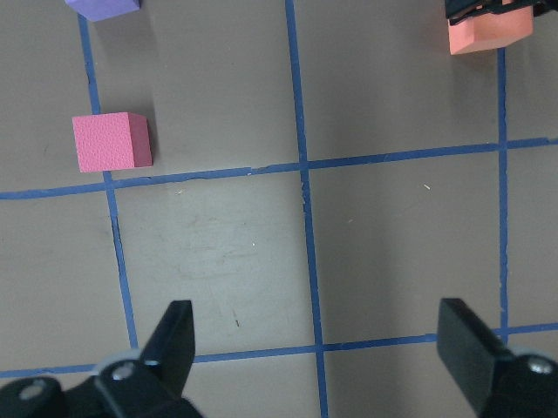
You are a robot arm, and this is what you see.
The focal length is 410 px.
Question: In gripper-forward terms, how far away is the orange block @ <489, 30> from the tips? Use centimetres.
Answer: 30 centimetres

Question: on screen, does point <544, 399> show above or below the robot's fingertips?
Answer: below

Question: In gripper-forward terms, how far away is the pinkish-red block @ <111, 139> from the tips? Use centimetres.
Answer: 29 centimetres

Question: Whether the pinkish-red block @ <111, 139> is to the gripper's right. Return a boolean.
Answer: false

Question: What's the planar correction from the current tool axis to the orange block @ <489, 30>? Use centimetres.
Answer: right: 19 centimetres, then up: 16 centimetres

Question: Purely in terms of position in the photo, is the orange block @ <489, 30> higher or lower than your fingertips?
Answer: higher

